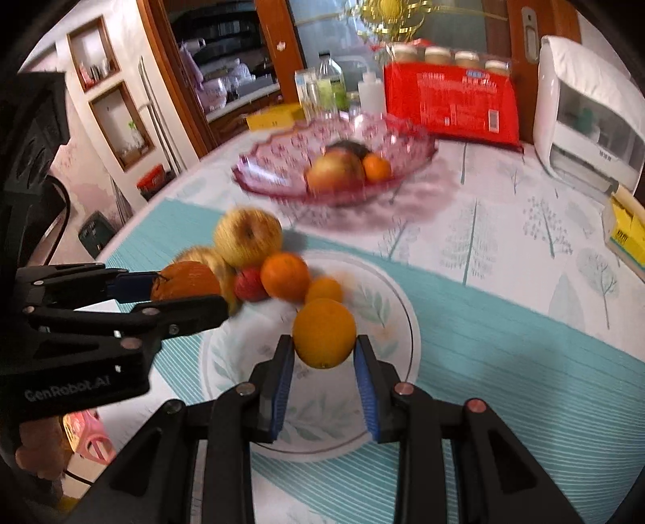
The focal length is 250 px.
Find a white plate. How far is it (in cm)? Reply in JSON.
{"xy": [323, 421], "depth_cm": 16.3}
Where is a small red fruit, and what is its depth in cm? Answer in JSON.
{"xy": [249, 290], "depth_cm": 22.5}
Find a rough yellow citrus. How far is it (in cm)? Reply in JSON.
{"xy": [323, 331], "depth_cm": 10.7}
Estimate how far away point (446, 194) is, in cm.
29.1
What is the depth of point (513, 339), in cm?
16.3
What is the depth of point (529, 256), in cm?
20.7
